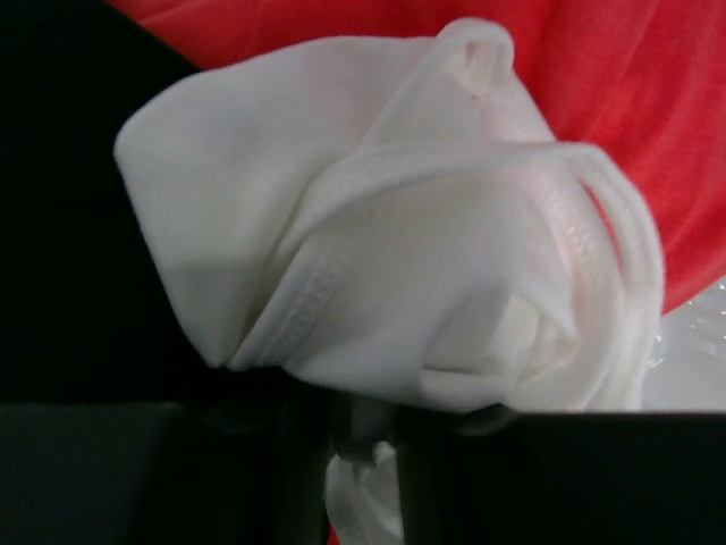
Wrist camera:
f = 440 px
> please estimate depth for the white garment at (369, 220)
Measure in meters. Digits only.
0.089
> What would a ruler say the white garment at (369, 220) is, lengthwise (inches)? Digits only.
5.0
